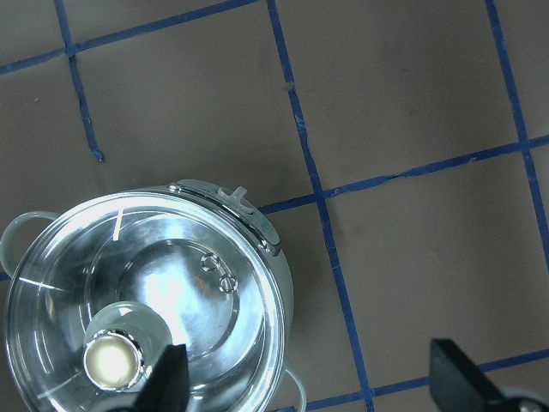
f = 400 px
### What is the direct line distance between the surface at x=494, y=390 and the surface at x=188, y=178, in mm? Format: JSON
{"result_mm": 395}

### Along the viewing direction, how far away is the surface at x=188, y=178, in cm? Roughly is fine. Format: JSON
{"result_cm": 46}

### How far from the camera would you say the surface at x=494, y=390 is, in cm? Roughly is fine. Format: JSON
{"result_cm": 11}

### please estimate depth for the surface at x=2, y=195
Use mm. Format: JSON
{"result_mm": 472}

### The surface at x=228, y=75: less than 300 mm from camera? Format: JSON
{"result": false}

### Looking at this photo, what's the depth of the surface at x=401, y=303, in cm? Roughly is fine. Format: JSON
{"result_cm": 45}

